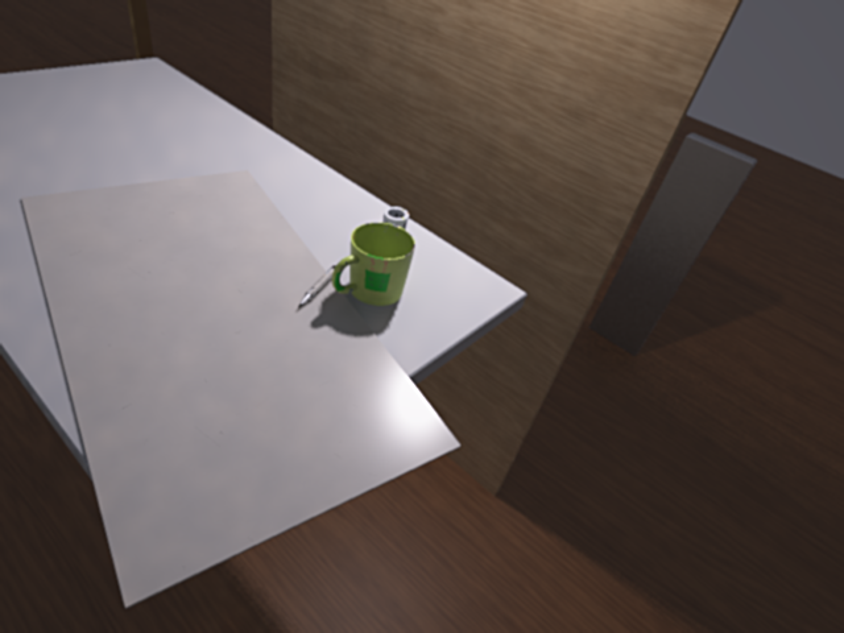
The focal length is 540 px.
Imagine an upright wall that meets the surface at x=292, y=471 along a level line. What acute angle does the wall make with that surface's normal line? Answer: 0 degrees.
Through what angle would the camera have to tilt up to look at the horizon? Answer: 41 degrees.
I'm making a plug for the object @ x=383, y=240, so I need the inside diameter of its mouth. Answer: 72 millimetres.
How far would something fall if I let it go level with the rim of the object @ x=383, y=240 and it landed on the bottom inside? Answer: 69 millimetres.
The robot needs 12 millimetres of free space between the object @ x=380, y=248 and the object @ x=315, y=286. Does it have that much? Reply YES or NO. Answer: YES.
